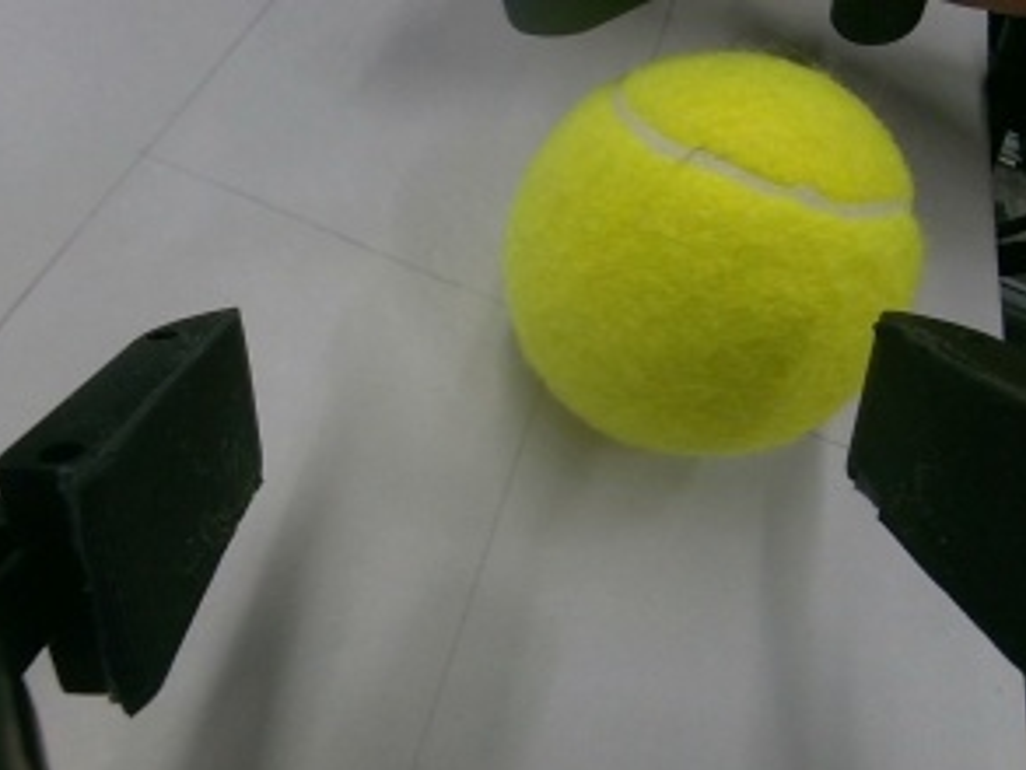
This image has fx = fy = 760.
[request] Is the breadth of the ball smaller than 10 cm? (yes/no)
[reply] yes
